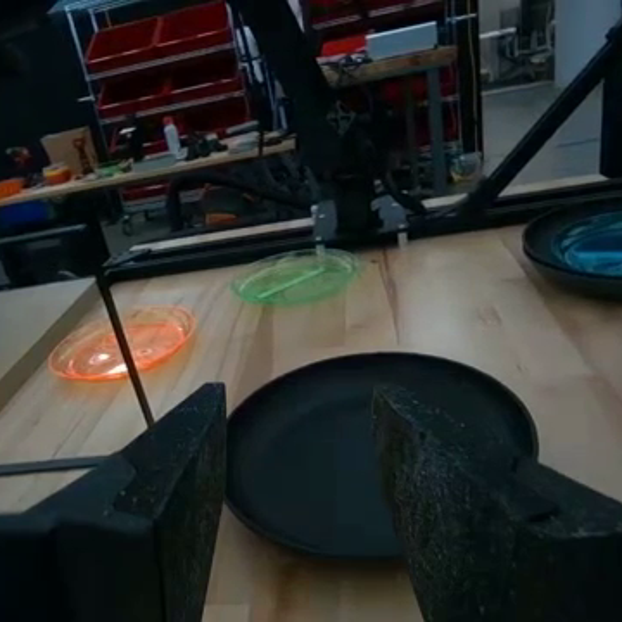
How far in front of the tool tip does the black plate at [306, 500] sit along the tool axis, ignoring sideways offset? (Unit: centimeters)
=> 18.2
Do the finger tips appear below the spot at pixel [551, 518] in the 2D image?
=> no
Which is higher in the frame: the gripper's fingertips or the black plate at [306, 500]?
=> the gripper's fingertips
